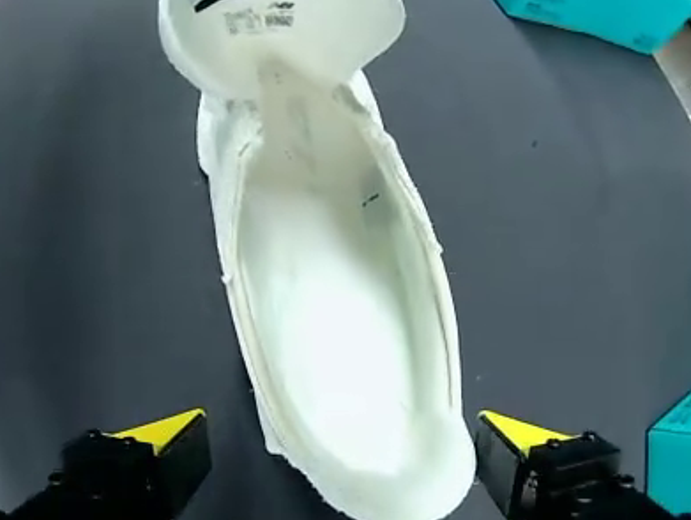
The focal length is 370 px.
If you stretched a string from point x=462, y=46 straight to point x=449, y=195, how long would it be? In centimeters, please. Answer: 15.5 centimeters
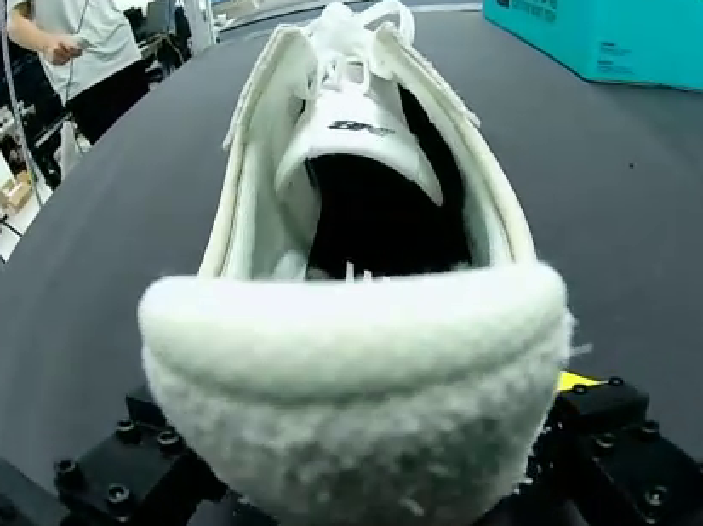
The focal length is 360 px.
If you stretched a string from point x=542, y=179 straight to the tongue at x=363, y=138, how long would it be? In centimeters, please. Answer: 14.9 centimeters
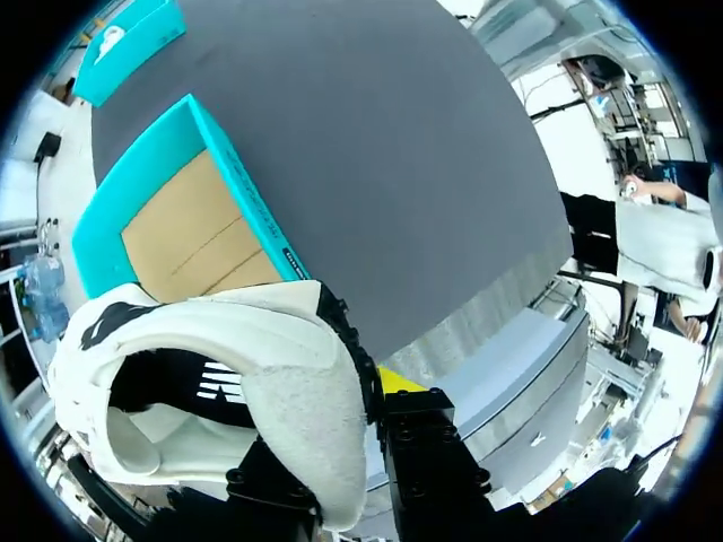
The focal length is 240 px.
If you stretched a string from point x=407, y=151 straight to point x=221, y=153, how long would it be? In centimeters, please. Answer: 29.1 centimeters
